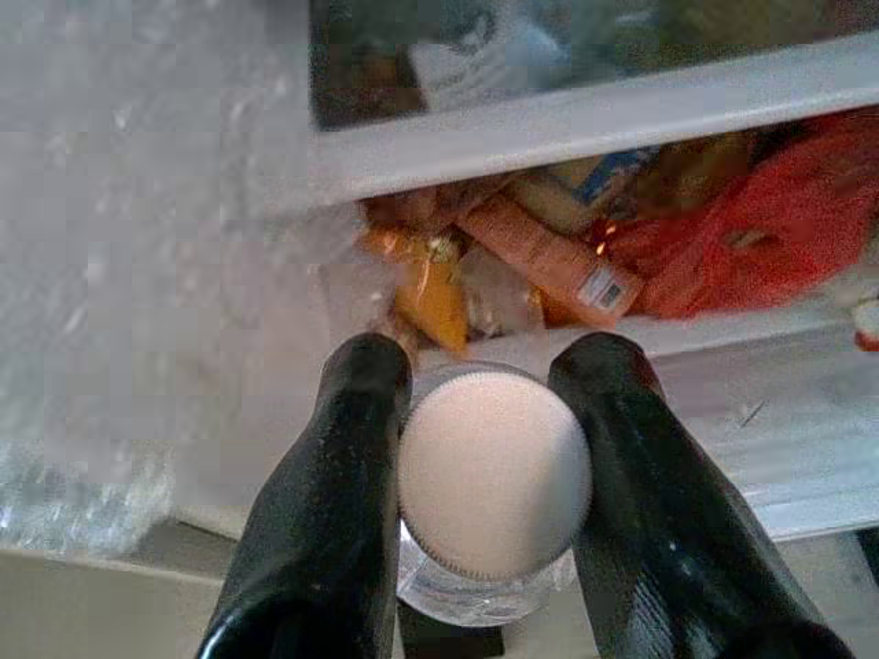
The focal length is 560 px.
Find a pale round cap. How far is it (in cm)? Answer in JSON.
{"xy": [496, 477], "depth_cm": 7.7}
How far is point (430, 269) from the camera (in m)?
0.453
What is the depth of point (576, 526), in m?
0.076
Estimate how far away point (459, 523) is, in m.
0.075
